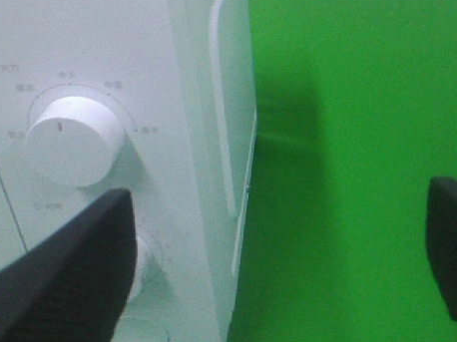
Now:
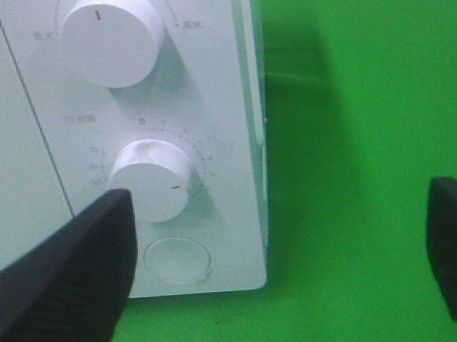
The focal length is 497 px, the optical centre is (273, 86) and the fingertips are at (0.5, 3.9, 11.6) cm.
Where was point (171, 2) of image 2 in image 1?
[130, 110]
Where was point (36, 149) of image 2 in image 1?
[8, 228]
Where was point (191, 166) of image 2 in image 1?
[148, 253]
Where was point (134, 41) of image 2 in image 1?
[91, 149]
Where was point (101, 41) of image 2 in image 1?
[62, 148]
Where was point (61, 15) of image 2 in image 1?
[31, 119]
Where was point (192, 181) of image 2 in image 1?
[149, 268]
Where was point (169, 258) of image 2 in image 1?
[129, 334]
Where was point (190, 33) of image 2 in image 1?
[147, 137]
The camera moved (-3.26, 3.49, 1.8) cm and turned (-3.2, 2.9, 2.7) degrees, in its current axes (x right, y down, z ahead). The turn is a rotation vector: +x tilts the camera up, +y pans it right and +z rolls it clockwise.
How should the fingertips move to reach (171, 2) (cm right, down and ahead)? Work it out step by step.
Same point in image 1: (130, 110)
Lens distortion: small
With the camera's turn undone = (130, 110) rotated by (3.2, -2.9, -2.7) degrees = (103, 90)
Shift in y = 90 - 2 = 88 px
Pixels from centre = 90 - 86 = 4 px
Depth = (focal length * move down - pixels from centre * move ahead) / shift = (497 * 3.49 - 4 * 1.8) / 88 = (1734.53 - 7.2) / 88 = 1727.33 / 88 = 19.6 cm
Right of the camera = (x - centre x) * depth / focal length = (171 - 273) * 19.6 / 497 = -4.0 cm
Down from the camera = (y - centre y) * depth / focal length = (2 - 86) * 19.6 / 497 = -3.3 cm
Offset = (right, down, depth) - fingertips = (-4.0, -3.3, 19.6) - (0.5, 3.9, 11.6) = (-4.5, -7.2, 8.0) cm
Is that point where the fingertips would close? no
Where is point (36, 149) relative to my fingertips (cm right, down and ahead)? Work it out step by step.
Same point in image 1: (8, 228)
Lens distortion: small
With the camera's turn undone = (8, 228) rotated by (3.2, -2.9, -2.7) degrees = (-14, 215)
Shift in y = 215 - 149 = 66 px
Pixels from centre = 215 - 86 = 129 px
Depth = (focal length * move down - pixels from centre * move ahead) / shift = (497 * 3.49 - 129 * 1.8) / 66 = (1734.53 - 232.2) / 66 = 1502.33 / 66 = 22.8 cm
Right of the camera = (x - centre x) * depth / focal length = (36 - 273) * 22.8 / 497 = -10.9 cm
Down from the camera = (y - centre y) * depth / focal length = (149 - 86) * 22.8 / 497 = 2.9 cm
Offset = (right, down, depth) - fingertips = (-10.9, 2.9, 22.8) - (0.5, 3.9, 11.6) = (-11.4, -1.0, 11.2) cm
Is that point where the fingertips would close? no
